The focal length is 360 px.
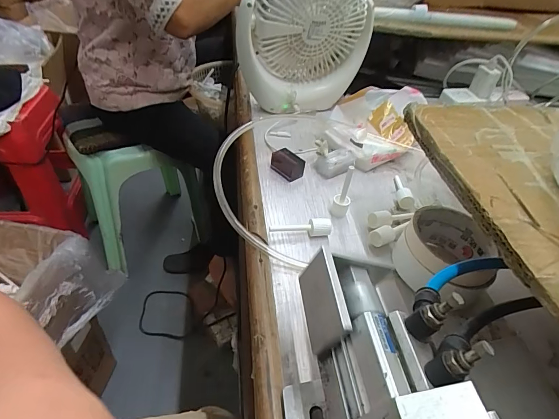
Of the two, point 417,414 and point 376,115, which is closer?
point 417,414

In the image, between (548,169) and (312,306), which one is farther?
(548,169)

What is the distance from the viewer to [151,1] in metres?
0.628

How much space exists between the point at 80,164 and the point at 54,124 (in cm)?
25.3

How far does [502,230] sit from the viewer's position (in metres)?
0.208

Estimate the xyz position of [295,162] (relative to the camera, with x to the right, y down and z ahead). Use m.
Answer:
(0.020, -0.058, 0.447)

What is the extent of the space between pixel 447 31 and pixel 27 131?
1035mm

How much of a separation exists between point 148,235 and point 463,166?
1.228 m

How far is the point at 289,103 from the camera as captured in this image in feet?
1.831

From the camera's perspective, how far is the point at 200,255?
47.84 inches

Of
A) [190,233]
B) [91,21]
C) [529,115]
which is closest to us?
[529,115]

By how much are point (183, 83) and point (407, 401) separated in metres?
0.915

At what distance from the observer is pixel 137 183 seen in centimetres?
144.1

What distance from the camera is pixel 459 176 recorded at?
0.820 ft

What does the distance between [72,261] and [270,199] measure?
40.7 centimetres

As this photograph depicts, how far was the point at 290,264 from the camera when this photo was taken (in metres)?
0.348

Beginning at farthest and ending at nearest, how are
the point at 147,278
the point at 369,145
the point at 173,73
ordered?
the point at 147,278 → the point at 173,73 → the point at 369,145

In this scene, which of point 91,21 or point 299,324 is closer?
point 299,324

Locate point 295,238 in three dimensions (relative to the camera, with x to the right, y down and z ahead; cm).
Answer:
(1.7, 3.1, 38.1)

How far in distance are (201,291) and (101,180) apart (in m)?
0.442

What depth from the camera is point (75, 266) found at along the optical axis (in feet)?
1.968

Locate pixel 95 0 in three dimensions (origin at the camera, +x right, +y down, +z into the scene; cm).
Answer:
(-36.1, -41.1, 70.4)

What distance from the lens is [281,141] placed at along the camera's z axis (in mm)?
532
